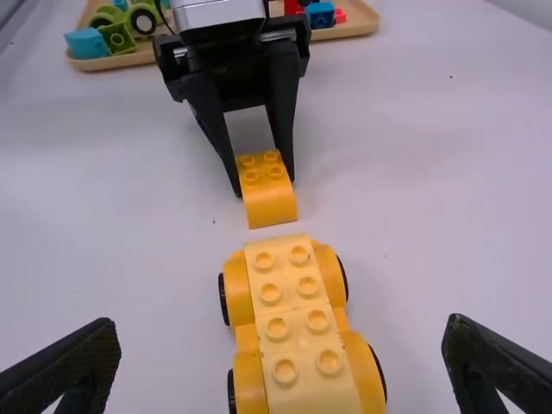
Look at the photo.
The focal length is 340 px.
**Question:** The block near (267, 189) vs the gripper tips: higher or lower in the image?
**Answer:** higher

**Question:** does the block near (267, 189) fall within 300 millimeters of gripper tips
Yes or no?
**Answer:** yes

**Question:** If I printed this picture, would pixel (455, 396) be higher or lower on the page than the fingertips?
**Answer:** lower

